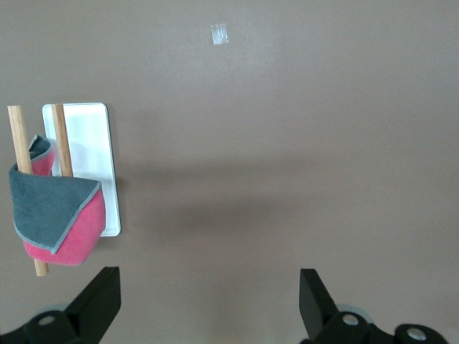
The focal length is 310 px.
Prompt: Could you tell me how far to the left or right the cloth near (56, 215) is from the fingers?
Response: left: 23.4 cm

Prompt: What forward advance puts the fingertips level with the cloth?
Response: 25.7 cm

Prompt: Find: distance between gripper tips and the small pale scrap.
Response: 42.3 cm

